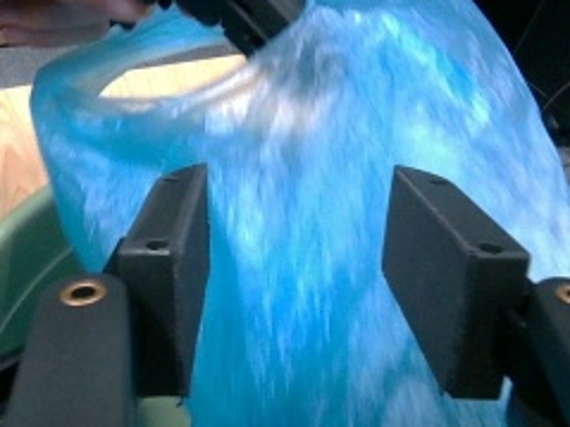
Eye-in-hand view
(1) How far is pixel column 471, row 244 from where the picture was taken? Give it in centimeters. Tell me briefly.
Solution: Around 7.4 cm.
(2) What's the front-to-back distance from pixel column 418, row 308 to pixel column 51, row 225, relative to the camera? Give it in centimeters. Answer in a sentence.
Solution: That's about 10.4 cm.
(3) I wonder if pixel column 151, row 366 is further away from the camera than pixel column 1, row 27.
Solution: Nope
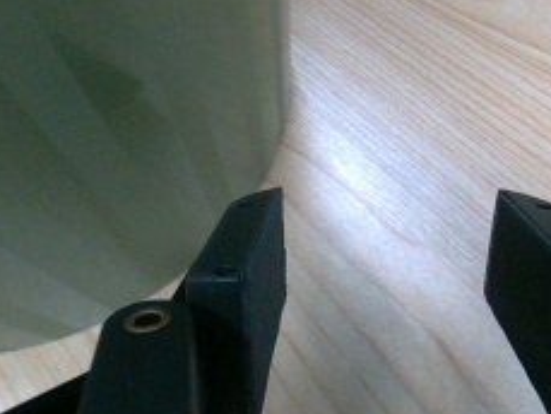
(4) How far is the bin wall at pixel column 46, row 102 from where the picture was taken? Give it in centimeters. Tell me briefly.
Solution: Around 8.0 cm.
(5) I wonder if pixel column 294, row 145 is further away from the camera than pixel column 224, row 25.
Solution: Yep
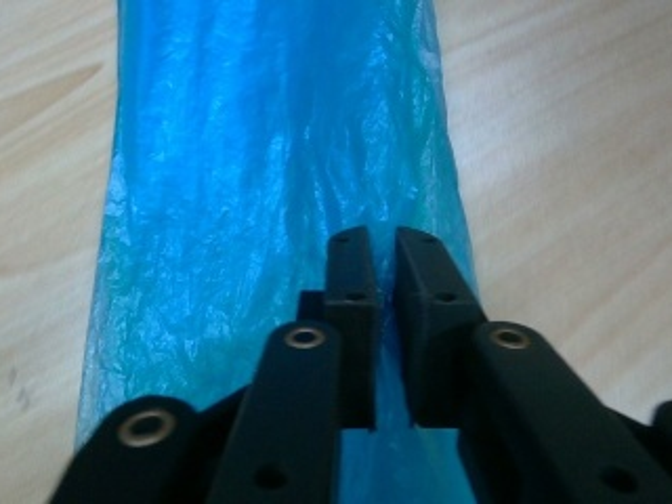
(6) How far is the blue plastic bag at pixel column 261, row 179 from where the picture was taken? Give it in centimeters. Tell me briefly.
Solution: Around 12.5 cm.
